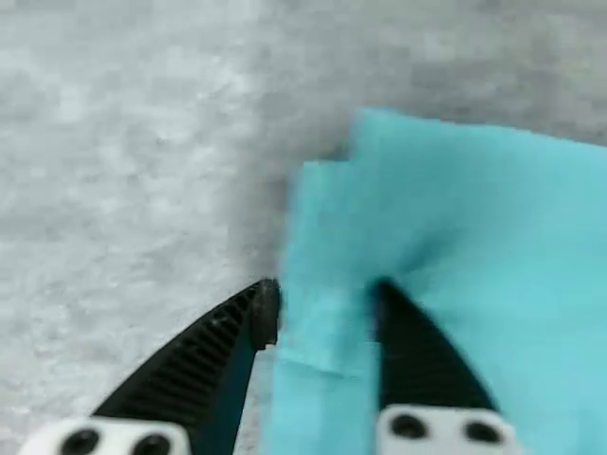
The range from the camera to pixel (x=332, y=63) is 7.5cm.
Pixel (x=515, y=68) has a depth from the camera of 7.6cm.
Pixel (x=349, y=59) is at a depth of 7.5cm.
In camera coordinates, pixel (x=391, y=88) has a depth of 7.8cm.
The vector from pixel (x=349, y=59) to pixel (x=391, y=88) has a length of 0.9cm.
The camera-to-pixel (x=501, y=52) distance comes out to 7.5cm.
